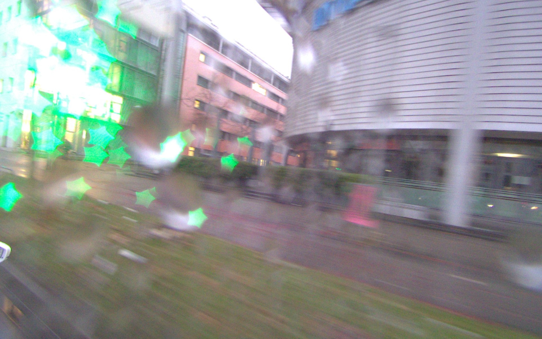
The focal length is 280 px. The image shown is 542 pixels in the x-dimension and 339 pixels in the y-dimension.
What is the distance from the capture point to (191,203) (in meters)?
9.19

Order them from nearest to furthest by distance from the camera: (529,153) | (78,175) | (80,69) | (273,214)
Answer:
(80,69), (273,214), (529,153), (78,175)

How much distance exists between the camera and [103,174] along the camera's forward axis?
16490mm

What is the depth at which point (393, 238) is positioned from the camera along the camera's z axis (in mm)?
7019

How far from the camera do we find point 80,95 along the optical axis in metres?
4.69

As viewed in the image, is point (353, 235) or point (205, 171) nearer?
point (353, 235)

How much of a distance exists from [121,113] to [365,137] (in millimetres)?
27413

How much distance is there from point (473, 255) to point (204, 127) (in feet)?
137

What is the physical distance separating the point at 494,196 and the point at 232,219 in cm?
1111

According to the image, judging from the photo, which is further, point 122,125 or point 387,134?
point 122,125

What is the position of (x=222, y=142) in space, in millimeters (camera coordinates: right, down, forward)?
(-8479, -5731, 47955)

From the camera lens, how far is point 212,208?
339 inches

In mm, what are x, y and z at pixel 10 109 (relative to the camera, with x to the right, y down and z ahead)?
(-24464, -6052, 25981)

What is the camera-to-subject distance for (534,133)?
32.7ft

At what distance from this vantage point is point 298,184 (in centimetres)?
1189

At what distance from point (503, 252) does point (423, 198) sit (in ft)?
21.4

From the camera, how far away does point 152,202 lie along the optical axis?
8543 mm

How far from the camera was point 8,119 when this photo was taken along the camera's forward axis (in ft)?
88.0

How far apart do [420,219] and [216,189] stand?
9101mm

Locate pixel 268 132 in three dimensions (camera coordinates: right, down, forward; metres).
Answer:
(-0.19, -2.51, 16.33)

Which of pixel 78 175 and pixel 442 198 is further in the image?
pixel 78 175

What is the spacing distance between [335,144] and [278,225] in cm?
1050

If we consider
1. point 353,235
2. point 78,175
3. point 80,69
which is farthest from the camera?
point 78,175
